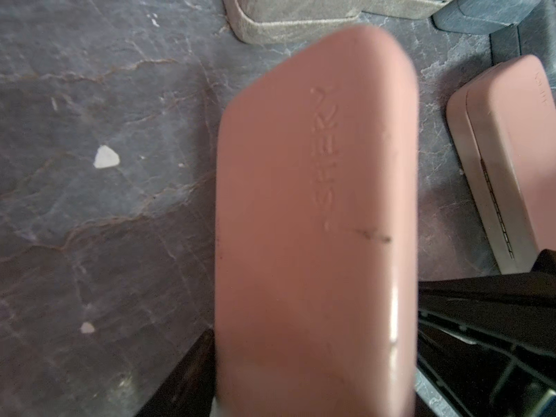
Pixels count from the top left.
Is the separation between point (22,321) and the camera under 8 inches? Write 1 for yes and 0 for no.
1
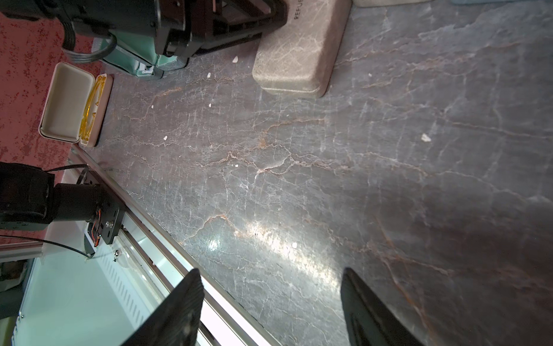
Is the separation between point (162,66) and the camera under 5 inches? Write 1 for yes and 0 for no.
0
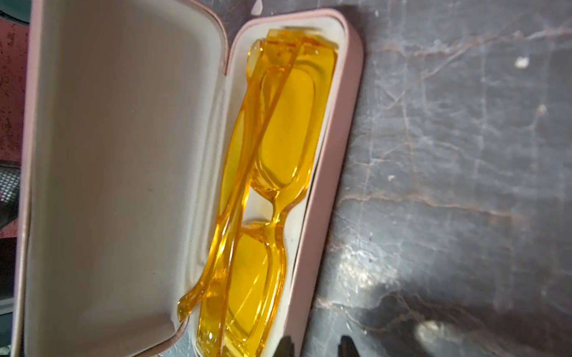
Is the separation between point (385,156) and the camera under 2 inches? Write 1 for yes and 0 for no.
0
